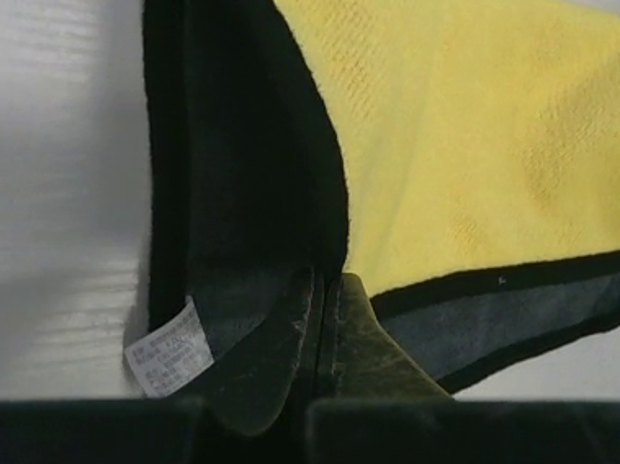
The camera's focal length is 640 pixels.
How far back from the lens is the spot at (48, 175)? No need to be exact.
The range from the camera to the spot at (48, 175) is 16 cm.

Depth reading at the spot at (151, 311)? No need to be exact.
The spot at (151, 311) appears at a camera distance of 18 cm.

i need the depth for the spot at (172, 325)
No need to be exact.
The camera is separated from the spot at (172, 325) by 18 cm.

the camera and the spot at (120, 67) less than 20 cm apart?
yes

How much distance lies between the spot at (172, 325) and the spot at (221, 30), point to point? No need to be exact.
A string stretched from the spot at (172, 325) to the spot at (221, 30) would measure 8 cm.

In this picture, how far from the camera is the spot at (221, 30)? No need to be exact.
The distance from the camera to the spot at (221, 30) is 17 cm.

